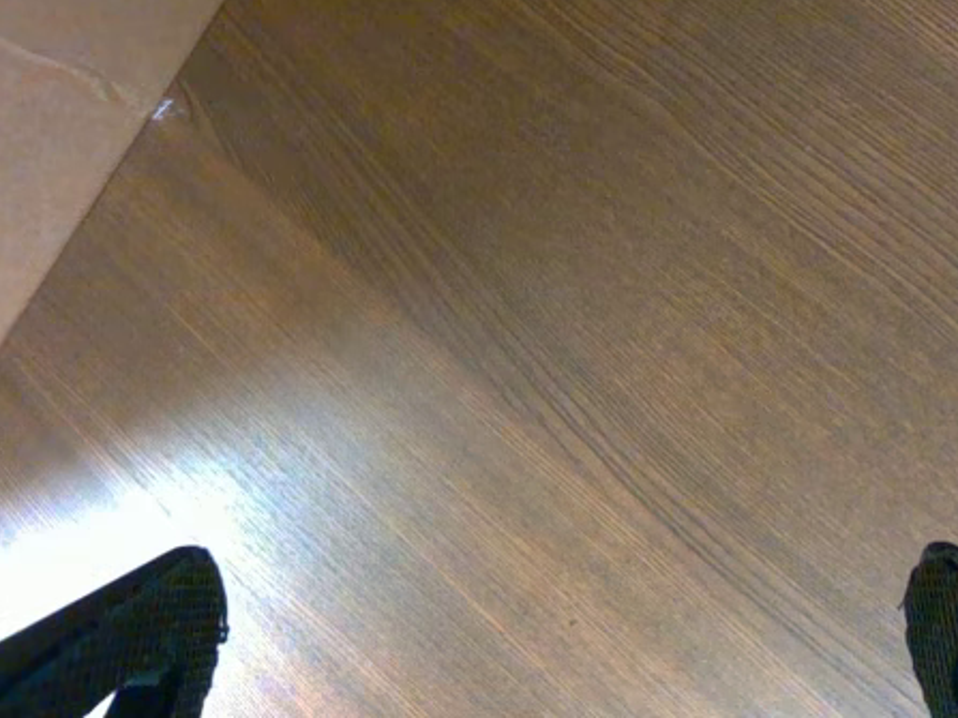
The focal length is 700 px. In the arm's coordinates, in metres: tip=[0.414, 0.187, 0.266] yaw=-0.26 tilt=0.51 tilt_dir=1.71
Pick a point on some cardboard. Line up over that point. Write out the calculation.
Cardboard: pixel (39, 33)
Where the gripper would land: (684, 406)
Error right in the picture ≈ -0.330 m
Error up in the picture ≈ 0.192 m
Picture right, in the arm's axes = (cos(yaw), sin(yaw)) = (cos(-0.26), sin(-0.26)) = (0.966, -0.257)
Picture up, in the arm's axes = (-sin(yaw), cos(yaw)) = (0.257, 0.966)
Move = error right · picture right + error up · picture up = -0.330 · (0.966, -0.257) + 0.192 · (0.257, 0.966) = (-0.269, 0.270) m
Target = tip + move = (0.414, 0.187) + (-0.269, 0.270) = (0.145, 0.457) m
Length of the move = √((-0.269)² + 0.270²) = 0.381 m
Lined up before the move (within 0.02 m)? 0.381 ≥ 0.02, so no
